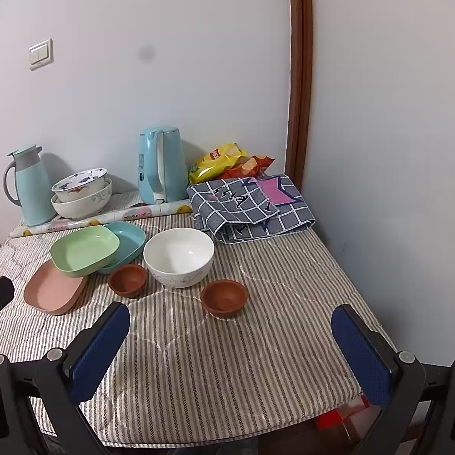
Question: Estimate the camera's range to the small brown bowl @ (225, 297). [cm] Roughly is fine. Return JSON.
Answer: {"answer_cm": 38}

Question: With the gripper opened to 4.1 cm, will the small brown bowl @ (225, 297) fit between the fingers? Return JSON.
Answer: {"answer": false}

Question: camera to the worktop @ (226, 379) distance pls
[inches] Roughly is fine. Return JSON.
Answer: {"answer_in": 11}

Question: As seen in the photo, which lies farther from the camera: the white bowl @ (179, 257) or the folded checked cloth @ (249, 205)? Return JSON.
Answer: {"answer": "folded checked cloth"}

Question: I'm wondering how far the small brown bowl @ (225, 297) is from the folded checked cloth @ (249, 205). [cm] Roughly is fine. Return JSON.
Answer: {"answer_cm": 25}

